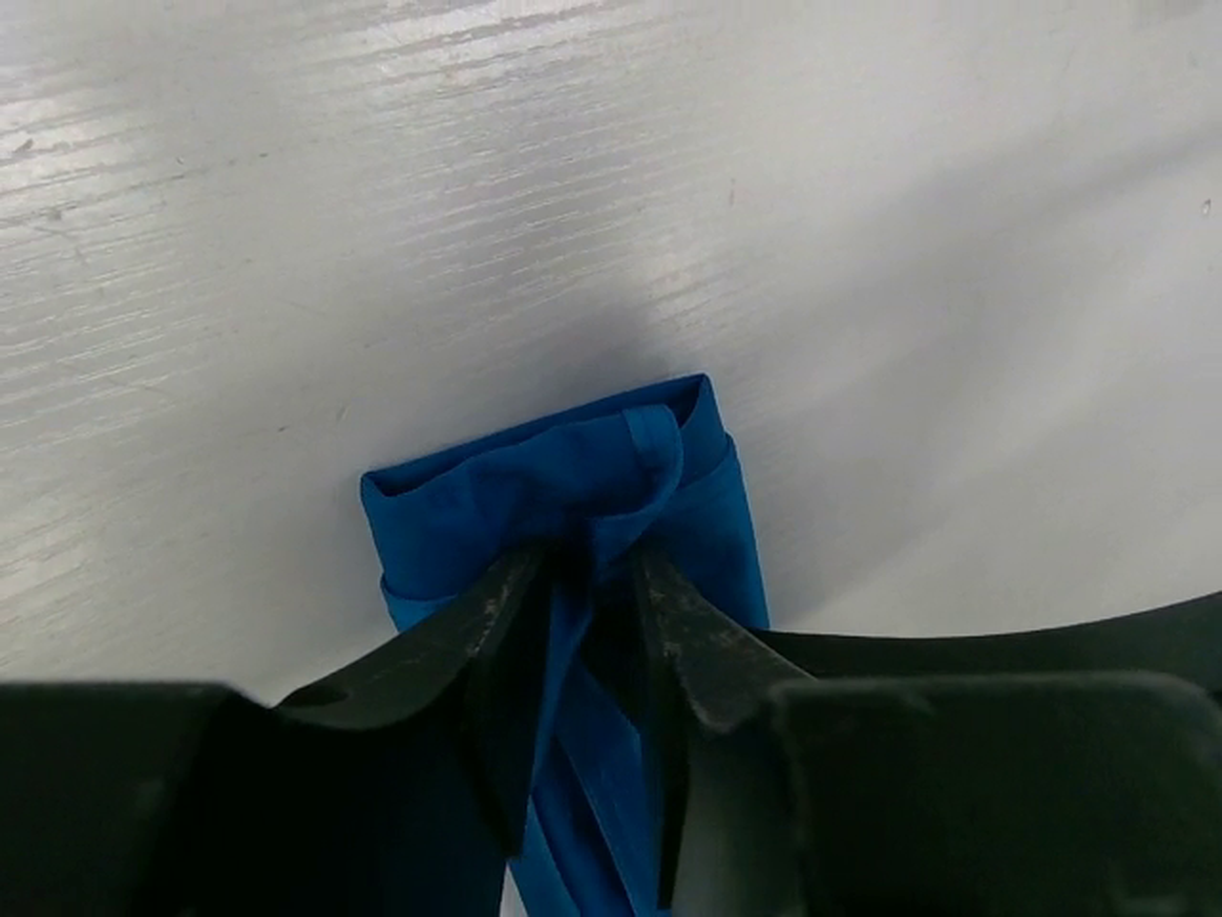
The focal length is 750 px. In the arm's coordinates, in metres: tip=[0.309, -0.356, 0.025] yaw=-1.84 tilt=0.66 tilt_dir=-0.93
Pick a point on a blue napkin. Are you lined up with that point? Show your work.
Blue napkin: at (596, 476)
Spot straight below the gripper: (587, 550)
Gap right in the image: about 0.002 m
Gap up in the image: about 0.016 m
Image right, in the arm's axes = (cos(yaw), sin(yaw)) = (cos(-1.84), sin(-1.84)) = (-0.266, -0.964)
Image up, in the arm's axes = (-sin(yaw), cos(yaw)) = (0.964, -0.266)
Move = gap right * image right + gap up * image up = 0.002 * (-0.266, -0.964) + 0.016 * (0.964, -0.266) = (0.015, -0.006) m
Goal = tip + move = (0.309, -0.356) + (0.015, -0.006) = (0.324, -0.362) m
Length of the move = sqrt(0.015^2 + (-0.006)^2) = 0.016 m
Lined up (within 0.02 m)? 0.016 < 0.02, so yes
